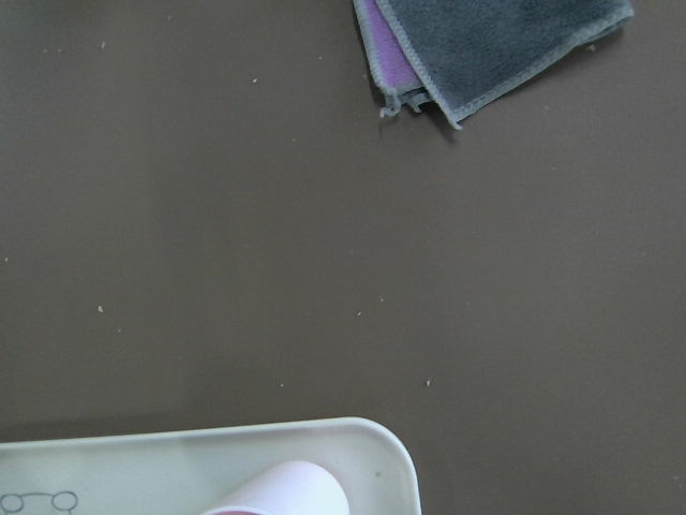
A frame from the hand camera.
* **the spot at <622, 387> depth value:** 25.2 cm.
* **the spot at <387, 451> depth (from camera):** 27.2 cm.
* **sensor-to-spot at <396, 349> distance:** 27.7 cm.
* **the spot at <172, 109> distance from lens:** 31.0 cm.
